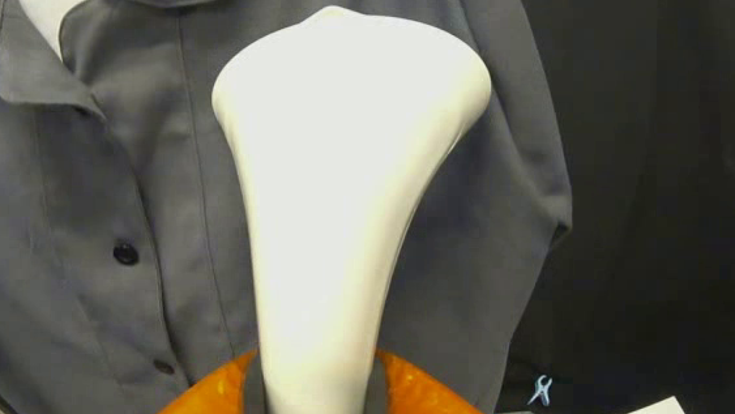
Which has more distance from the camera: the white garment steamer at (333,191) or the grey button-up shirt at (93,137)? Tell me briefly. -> Looks like the grey button-up shirt.
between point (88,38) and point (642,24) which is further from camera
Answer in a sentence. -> The farther one is point (642,24).
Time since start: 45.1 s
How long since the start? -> 45.1 s
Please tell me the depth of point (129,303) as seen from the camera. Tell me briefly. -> Somewhere near 208 millimeters.
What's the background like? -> A grey garment is spread out against a black background.
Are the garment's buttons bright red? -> No, they're dark.
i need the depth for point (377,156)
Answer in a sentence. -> It's about 123 millimeters away.
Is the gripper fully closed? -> No, it's open around something white.
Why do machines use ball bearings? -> They reduce friction between moving parts.
